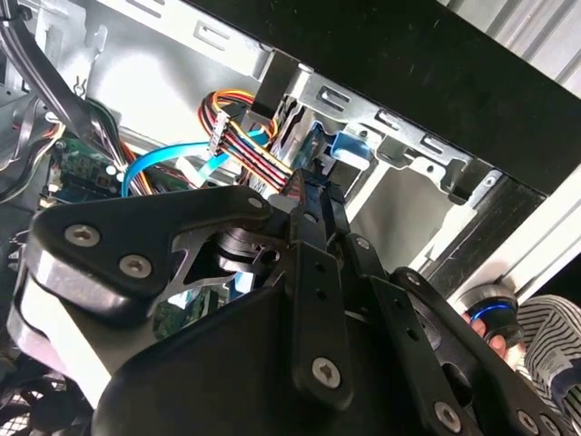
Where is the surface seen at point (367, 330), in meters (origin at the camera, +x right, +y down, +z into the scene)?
(0.019, 0.028, 0.088)

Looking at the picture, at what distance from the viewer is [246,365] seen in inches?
2.61

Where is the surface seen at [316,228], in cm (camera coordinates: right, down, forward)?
(0.9, 0.4, 12.0)

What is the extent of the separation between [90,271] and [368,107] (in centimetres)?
10.7

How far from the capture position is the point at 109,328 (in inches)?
2.64

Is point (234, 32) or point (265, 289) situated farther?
point (234, 32)

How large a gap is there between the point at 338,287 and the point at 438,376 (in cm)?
2.8

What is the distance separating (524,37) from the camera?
0.925ft

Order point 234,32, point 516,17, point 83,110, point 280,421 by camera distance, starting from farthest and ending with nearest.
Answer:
point 516,17
point 83,110
point 234,32
point 280,421

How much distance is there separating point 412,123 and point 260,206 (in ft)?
0.22

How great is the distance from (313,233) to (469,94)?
76 millimetres

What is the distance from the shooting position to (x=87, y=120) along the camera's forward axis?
19.1 centimetres

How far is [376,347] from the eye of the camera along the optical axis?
0.276 feet

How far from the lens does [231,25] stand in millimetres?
115

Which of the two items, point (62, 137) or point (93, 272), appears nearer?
point (93, 272)

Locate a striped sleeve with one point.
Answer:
[553,336]

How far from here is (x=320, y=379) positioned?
0.203 feet

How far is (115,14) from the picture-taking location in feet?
0.85
